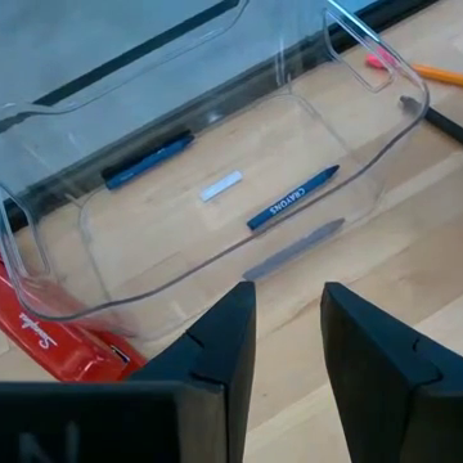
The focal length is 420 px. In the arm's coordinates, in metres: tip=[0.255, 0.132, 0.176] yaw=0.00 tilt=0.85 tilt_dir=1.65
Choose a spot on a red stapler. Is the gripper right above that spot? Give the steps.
Red stapler: at (27, 327)
Where the gripper would land: (292, 401)
Error right in the image ≈ -0.161 m
Error up in the image ≈ 0.038 m
Image right, in the arm's axes = (cos(yaw), sin(yaw)) = (cos(0.00), sin(0.00)) = (1.000, 0.000)
Image up, in the arm's axes = (-sin(yaw), cos(yaw)) = (0.000, 1.000)
Move = error right × image right + error up × image up = -0.161 × (1.000, 0.000) + 0.038 × (0.000, 1.000) = (-0.161, 0.038) m
New position = tip + move = (0.255, 0.132) + (-0.161, 0.038) = (0.094, 0.170) m
Length of the move = √((-0.161)² + 0.038²) = 0.165 m
Lined up (within 0.02 m)? 0.165 ≥ 0.02, so no
